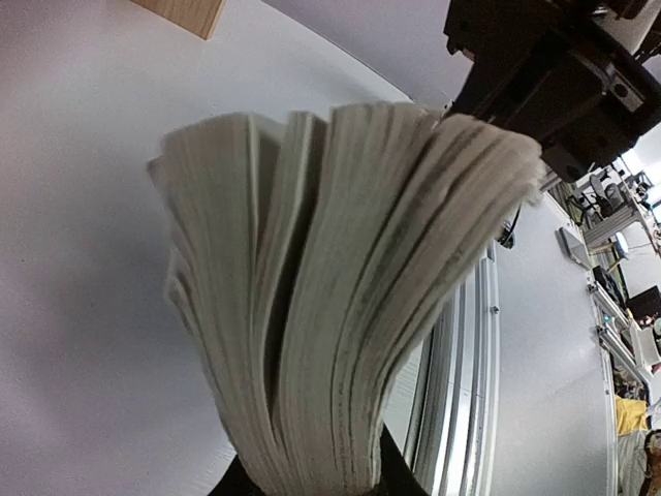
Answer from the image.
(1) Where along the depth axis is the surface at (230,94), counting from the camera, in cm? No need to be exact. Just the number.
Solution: 38
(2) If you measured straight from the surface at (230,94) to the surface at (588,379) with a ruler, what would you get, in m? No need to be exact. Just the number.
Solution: 0.76
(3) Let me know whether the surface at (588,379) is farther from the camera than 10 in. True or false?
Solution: True
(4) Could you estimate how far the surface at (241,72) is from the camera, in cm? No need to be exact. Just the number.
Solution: 41
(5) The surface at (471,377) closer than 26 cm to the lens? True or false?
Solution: False
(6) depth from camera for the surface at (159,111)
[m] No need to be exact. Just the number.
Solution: 0.32
